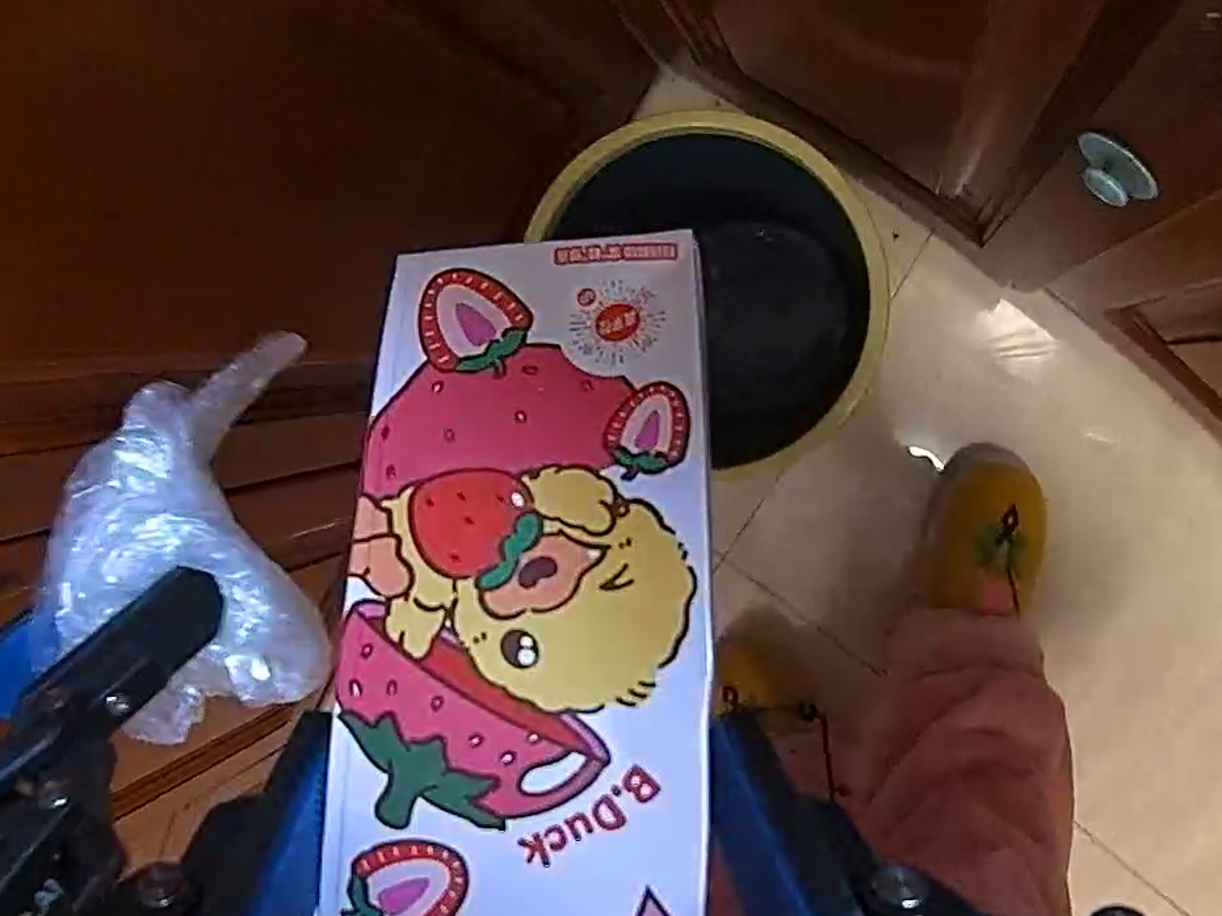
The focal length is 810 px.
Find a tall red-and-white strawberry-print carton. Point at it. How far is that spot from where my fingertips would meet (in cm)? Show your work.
Where the fingertips would meet: pixel (530, 735), depth ~ 12.9 cm
Tall red-and-white strawberry-print carton: pixel (512, 879), depth ~ 9.6 cm
Ahead = object depth - fingertip depth = 9.6 - 12.9 = -3.3 cm
Right of the fingertips ~ -0.3 cm
Down from the fingertips ~ 1.0 cm
Distance = sqrt(ahead**2 + right**2 + down**2) = sqrt((-3.3)**2 + (-0.3)**2 + 1.0**2) = 3.5 cm
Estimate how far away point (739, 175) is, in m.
0.519
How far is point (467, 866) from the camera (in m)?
0.097
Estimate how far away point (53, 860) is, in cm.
10.1
